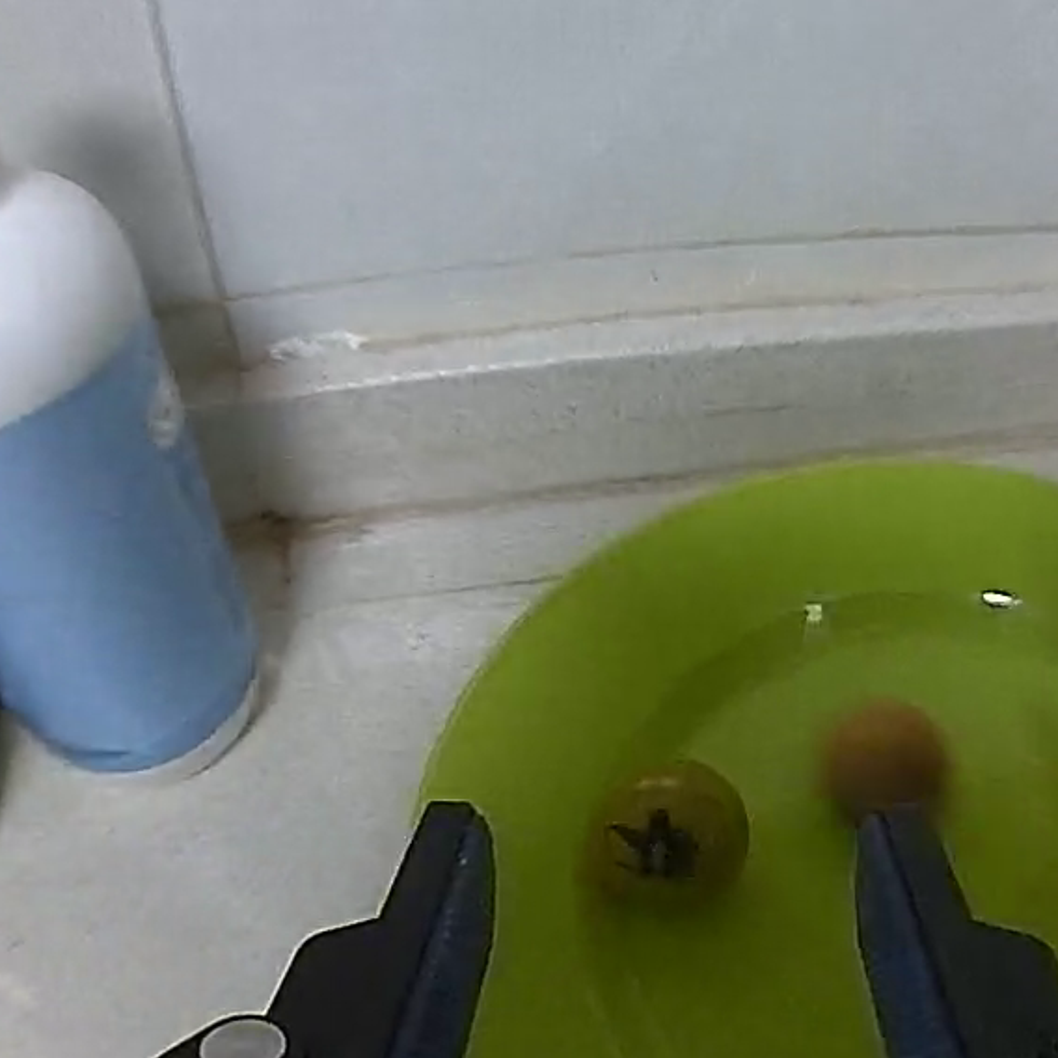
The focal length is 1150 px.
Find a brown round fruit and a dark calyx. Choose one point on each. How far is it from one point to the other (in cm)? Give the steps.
Brown round fruit: pixel (883, 749), depth ≈ 22.8 cm
Dark calyx: pixel (662, 840), depth ≈ 20.2 cm
Offset across the image ≈ 4.6 cm
Depth offset = 22.8 - 20.2 = 2.6 cm
Total distance = √(offset across the image² + depth offset²) = √(4.6² + 2.6²) = 5.3 cm
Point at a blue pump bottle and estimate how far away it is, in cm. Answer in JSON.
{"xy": [36, 472], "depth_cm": 16.4}
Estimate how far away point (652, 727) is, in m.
0.24
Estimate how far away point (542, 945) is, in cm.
20.3
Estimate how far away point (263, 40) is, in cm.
21.1
